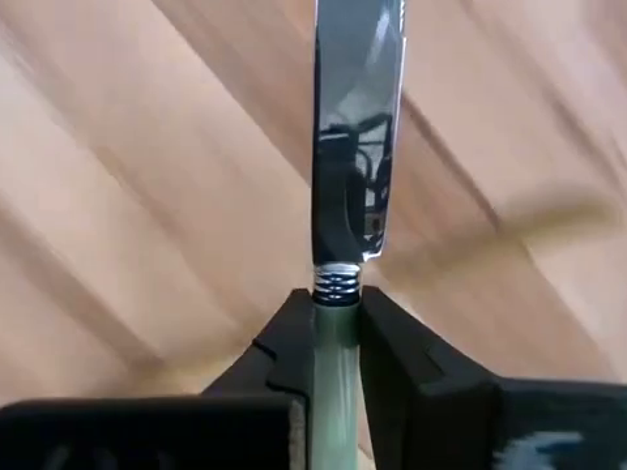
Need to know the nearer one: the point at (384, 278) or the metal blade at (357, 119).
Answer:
The metal blade at (357, 119)
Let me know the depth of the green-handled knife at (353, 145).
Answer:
88 mm
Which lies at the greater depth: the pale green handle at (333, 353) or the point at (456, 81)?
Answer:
The point at (456, 81)
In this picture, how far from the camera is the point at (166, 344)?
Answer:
168 mm
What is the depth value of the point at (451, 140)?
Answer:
150 mm
